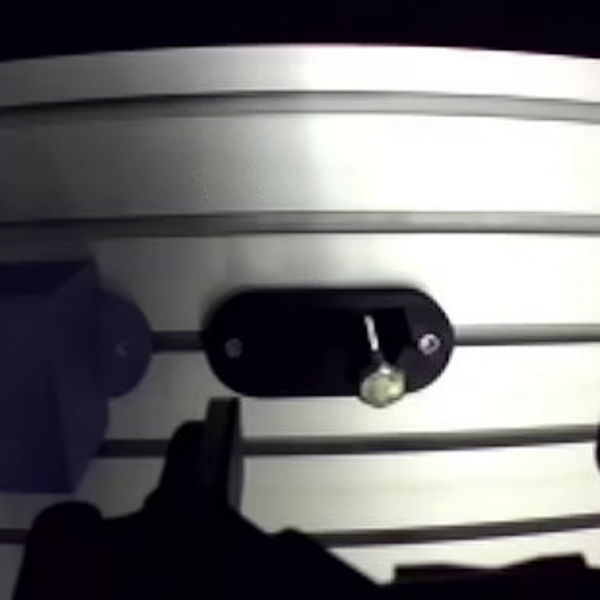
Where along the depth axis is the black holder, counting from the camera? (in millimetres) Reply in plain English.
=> The camera sees the black holder at a depth of 305 mm.
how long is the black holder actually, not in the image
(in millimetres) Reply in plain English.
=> Taking its longest dimension, the black holder measures about 103 mm.
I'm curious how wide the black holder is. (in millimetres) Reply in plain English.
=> The true width of the black holder is 43 mm.
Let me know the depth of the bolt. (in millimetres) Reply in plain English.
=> Seen from the camera, the bolt lies at a depth of 268 mm.
